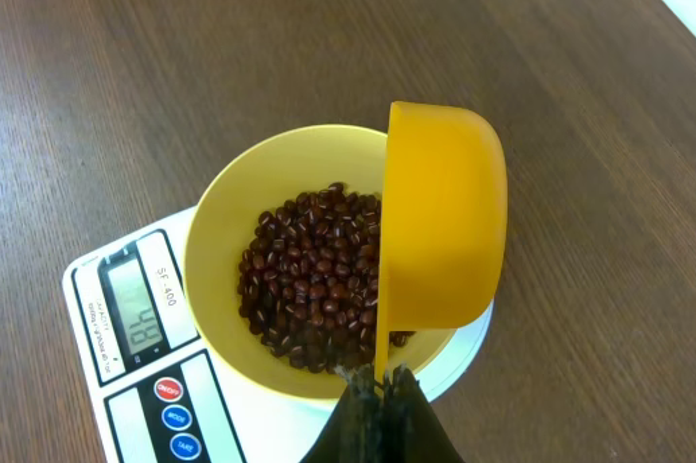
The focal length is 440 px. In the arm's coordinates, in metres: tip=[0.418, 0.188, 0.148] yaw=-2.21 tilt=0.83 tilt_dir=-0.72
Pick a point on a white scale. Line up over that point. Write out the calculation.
White scale: pixel (139, 389)
Going straight down, the gripper lands at: (363, 402)
Gap right in the picture ≈ -0.113 m
Gap up in the picture ≈ 0.003 m
Picture right, in the arm's axes = (cos(yaw), sin(yaw)) = (cos(-2.21), sin(-2.21)) = (-0.597, -0.803)
Picture up, in the arm's axes = (-sin(yaw), cos(yaw)) = (0.803, -0.597)
Move = gap right × picture right + gap up × picture up = -0.113 × (-0.597, -0.803) + 0.003 × (0.803, -0.597) = (0.070, 0.089) m
New position = tip + move = (0.418, 0.188) + (0.070, 0.089) = (0.488, 0.277) m
Length of the move = √(0.070² + 0.089²) = 0.113 m
Lined up to begin with (within 0.02 m)? 0.113 ≥ 0.02, so no
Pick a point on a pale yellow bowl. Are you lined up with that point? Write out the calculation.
Pale yellow bowl: pixel (218, 242)
Going straight down, the gripper lands at: (363, 402)
Gap right in the picture ≈ -0.069 m
Gap up in the picture ≈ 0.063 m
Picture right, in the arm's axes = (cos(yaw), sin(yaw)) = (cos(-2.21), sin(-2.21)) = (-0.597, -0.803)
Picture up, in the arm's axes = (-sin(yaw), cos(yaw)) = (0.803, -0.597)
Move = gap right × picture right + gap up × picture up = -0.069 × (-0.597, -0.803) + 0.063 × (0.803, -0.597) = (0.092, 0.018) m
New position = tip + move = (0.418, 0.188) + (0.092, 0.018) = (0.510, 0.206) m
Length of the move = √(0.092² + 0.018²) = 0.094 m
Lined up (within 0.02 m)? 0.094 ≥ 0.02, so no
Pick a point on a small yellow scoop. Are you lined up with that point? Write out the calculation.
Small yellow scoop: pixel (443, 229)
Going straight down, the gripper lands at: (363, 402)
Gap right in the picture ≈ 0.012 m
Gap up in the picture ≈ 0.035 m
Picture right, in the arm's axes = (cos(yaw), sin(yaw)) = (cos(-2.21), sin(-2.21)) = (-0.597, -0.803)
Picture up, in the arm's axes = (-sin(yaw), cos(yaw)) = (0.803, -0.597)
Move = gap right × picture right + gap up × picture up = 0.012 × (-0.597, -0.803) + 0.035 × (0.803, -0.597) = (0.021, -0.031) m
New position = tip + move = (0.418, 0.188) + (0.021, -0.031) = (0.439, 0.157) m
Length of the move = √(0.021² + (-0.031)²) = 0.037 m
Lined up (within 0.02 m)? 0.037 ≥ 0.02, so no
